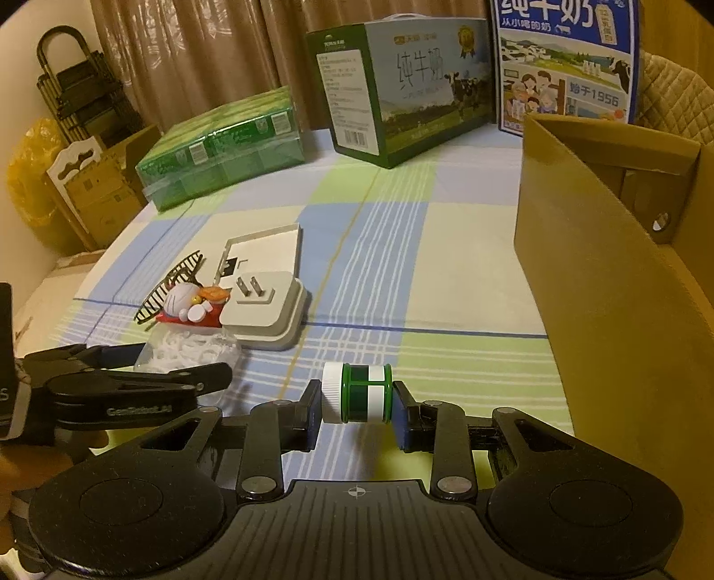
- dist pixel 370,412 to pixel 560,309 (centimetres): 14.4
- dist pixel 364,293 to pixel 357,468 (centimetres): 14.3
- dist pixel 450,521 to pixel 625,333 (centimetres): 12.0
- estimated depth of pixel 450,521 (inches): 1.9
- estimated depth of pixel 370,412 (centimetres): 13.1
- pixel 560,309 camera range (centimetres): 18.7
